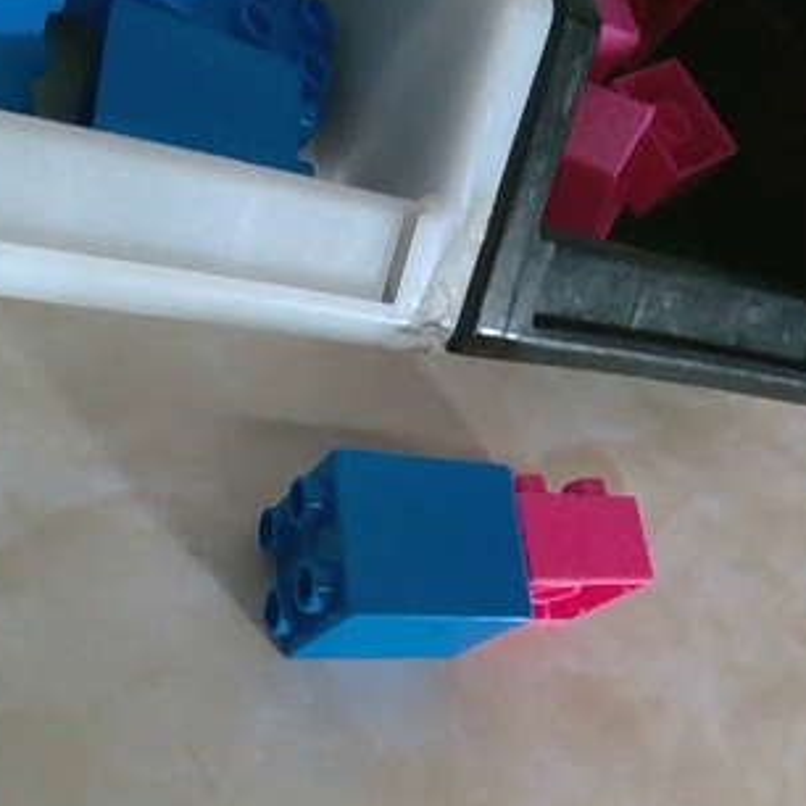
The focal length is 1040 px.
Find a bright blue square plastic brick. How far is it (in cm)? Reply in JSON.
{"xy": [391, 559], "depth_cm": 18.4}
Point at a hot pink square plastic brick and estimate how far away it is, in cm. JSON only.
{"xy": [578, 549], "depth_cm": 20.7}
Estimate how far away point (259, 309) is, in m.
0.188
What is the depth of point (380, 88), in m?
0.223
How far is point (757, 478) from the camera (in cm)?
29.0
